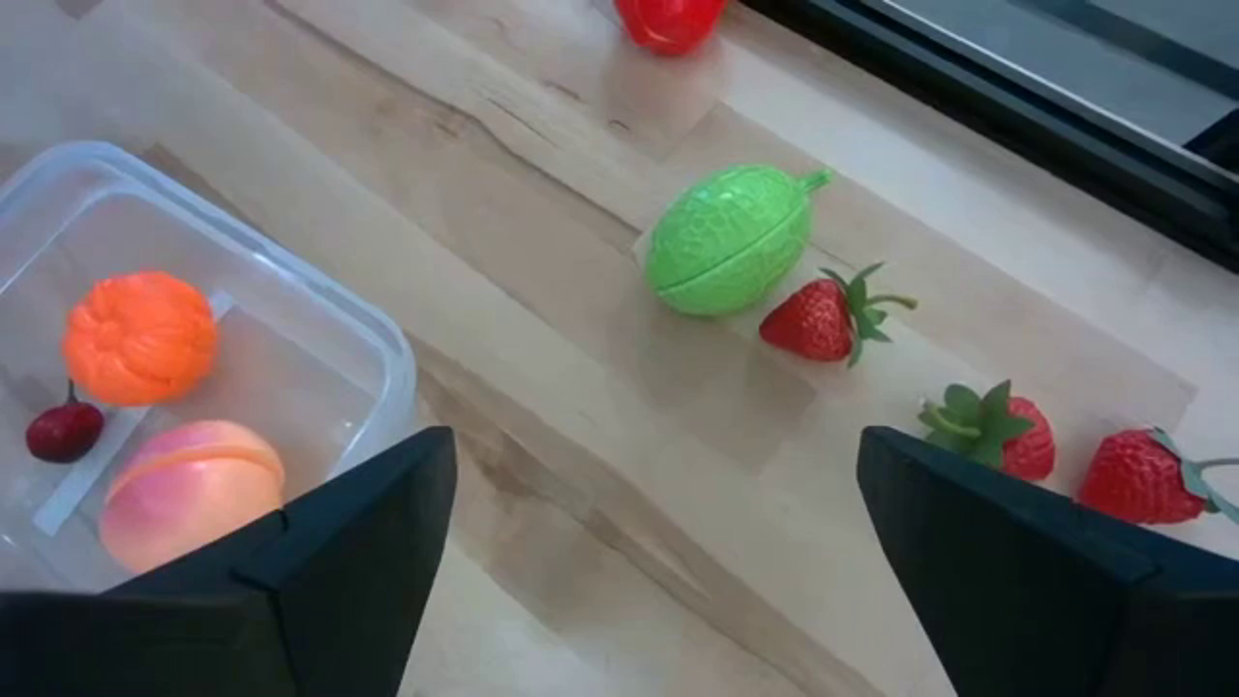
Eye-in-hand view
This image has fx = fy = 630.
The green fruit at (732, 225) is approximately 5 centimetres in width.
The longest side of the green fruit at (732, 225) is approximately 7 centimetres.
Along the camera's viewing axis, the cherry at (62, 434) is 24 centimetres out.
